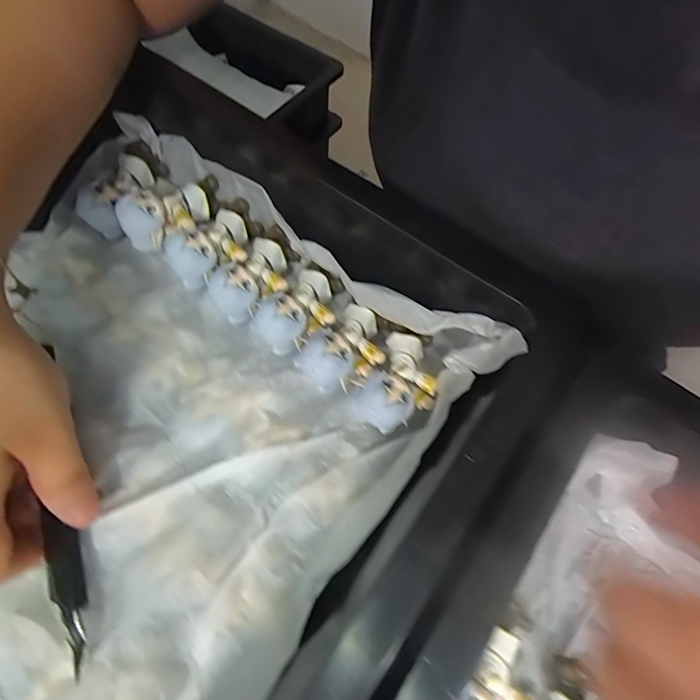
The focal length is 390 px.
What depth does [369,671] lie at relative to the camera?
0.120m

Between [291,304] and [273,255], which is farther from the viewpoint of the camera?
[273,255]

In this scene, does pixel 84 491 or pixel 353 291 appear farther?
pixel 353 291

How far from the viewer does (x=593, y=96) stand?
156mm

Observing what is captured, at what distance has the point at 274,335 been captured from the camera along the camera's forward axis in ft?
0.667

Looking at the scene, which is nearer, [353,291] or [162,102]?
[353,291]

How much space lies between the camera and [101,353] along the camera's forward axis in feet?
0.710

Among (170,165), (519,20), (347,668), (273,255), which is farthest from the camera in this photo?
(170,165)

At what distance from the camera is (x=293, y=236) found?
22.4 centimetres

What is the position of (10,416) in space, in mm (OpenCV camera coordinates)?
(-119, 24, 137)

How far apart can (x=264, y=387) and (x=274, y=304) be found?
46 millimetres

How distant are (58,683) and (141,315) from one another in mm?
171

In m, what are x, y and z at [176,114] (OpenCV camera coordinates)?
(-0.116, -0.157, 0.259)

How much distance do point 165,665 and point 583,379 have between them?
0.703ft

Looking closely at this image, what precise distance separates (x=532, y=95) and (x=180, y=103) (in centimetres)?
21.9

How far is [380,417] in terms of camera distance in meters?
0.189

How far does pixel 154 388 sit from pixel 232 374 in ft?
0.139

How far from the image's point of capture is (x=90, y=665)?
0.162m

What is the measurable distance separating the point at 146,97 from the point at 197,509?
250mm

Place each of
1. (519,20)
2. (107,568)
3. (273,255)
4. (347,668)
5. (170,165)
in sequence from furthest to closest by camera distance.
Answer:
(170,165) → (273,255) → (107,568) → (519,20) → (347,668)

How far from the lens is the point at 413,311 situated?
20.5cm

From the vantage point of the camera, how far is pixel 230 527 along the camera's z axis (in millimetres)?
185

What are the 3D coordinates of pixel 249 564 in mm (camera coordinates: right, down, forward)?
(-47, 100, 182)
